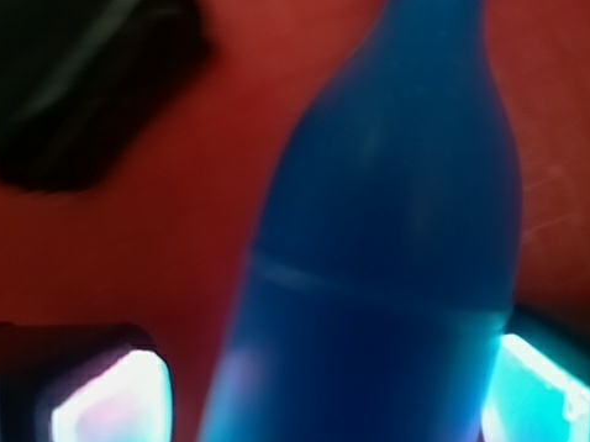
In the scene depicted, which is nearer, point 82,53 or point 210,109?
point 82,53

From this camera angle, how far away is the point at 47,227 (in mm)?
98

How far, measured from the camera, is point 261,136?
0.088 meters

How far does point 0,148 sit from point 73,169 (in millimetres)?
13

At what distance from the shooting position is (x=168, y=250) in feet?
0.302

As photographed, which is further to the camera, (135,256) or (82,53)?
(135,256)

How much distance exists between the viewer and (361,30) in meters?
0.085

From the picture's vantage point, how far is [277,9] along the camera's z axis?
8.8 centimetres

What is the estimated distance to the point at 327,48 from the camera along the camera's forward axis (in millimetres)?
86

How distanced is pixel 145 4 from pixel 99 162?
0.116ft

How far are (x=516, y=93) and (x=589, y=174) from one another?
22 millimetres

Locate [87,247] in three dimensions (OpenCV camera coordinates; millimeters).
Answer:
(-49, 6, 96)

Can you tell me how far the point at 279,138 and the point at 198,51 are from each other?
2.7 cm

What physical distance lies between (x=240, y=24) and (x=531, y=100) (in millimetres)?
65

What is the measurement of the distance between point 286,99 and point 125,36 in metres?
0.034

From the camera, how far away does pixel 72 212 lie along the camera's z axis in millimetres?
96

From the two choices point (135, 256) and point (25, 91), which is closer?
point (25, 91)

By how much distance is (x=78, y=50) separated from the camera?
69mm

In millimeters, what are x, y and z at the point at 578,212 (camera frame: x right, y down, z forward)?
(57, -1, 78)

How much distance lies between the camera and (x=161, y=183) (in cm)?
9.2

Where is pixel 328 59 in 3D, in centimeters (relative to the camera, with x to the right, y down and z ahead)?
(0.7, -3.5, 8.6)
